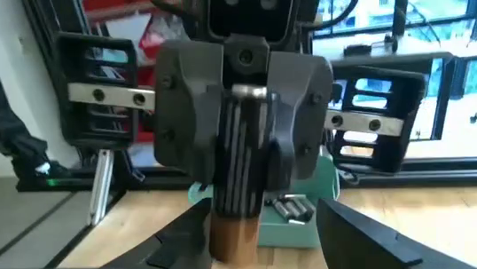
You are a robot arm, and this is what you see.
In the camera's picture, would you move the gripper up or down to point at the copper-topped AA battery at [246, 114]? up
How far left/right must the TCP travel to sit in line with the copper-topped AA battery at [246, 114]? left: 10 mm
